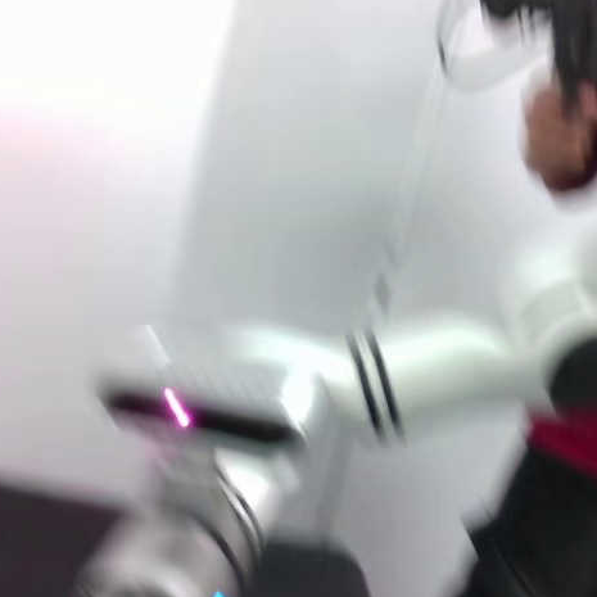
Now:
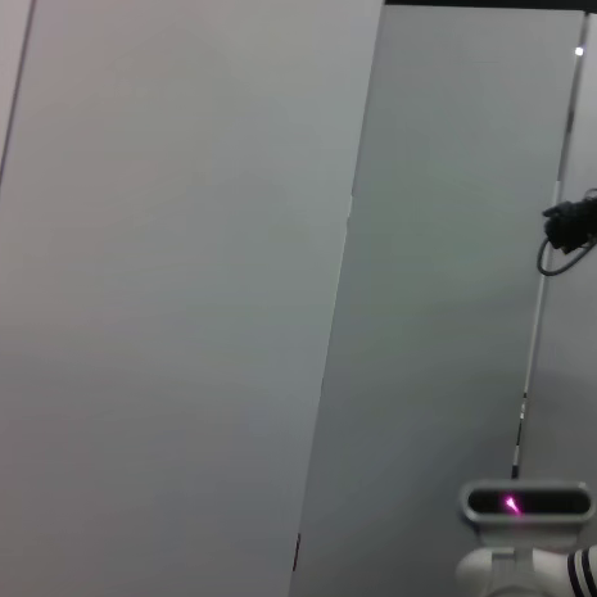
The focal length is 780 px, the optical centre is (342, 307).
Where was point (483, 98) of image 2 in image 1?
out of view
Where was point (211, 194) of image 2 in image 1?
out of view
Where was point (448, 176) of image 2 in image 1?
out of view
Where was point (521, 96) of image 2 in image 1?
out of view
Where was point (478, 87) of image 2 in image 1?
out of view
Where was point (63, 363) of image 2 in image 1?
out of view
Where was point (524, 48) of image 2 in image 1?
out of view
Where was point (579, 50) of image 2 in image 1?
out of view
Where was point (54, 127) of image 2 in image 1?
out of view
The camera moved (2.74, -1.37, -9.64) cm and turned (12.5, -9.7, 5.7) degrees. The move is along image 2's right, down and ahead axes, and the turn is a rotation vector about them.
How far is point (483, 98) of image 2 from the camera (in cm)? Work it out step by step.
Match in image 1: out of view, so can't triangulate
Depth ≈ 155.4 cm
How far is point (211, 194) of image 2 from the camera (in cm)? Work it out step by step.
Match in image 1: out of view, so can't triangulate
Depth ≈ 89.9 cm
